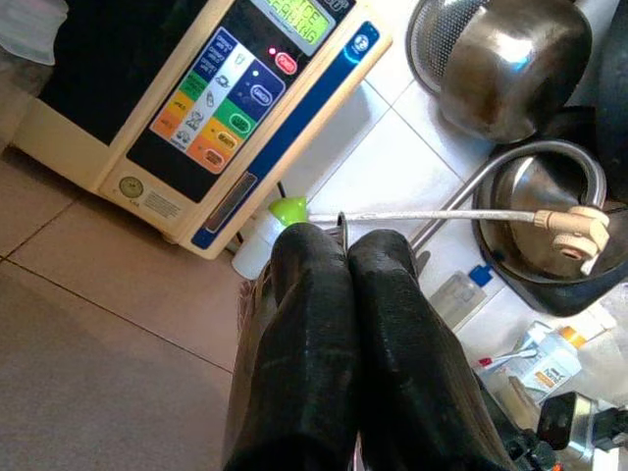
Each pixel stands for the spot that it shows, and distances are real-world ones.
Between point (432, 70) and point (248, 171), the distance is 0.29 metres.
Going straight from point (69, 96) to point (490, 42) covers 0.42 metres.
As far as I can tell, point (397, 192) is 0.59 metres from the camera.
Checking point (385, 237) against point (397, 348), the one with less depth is point (397, 348).
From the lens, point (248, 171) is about 0.36 metres away.
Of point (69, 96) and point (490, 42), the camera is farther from point (490, 42).
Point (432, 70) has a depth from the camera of 0.50 metres.
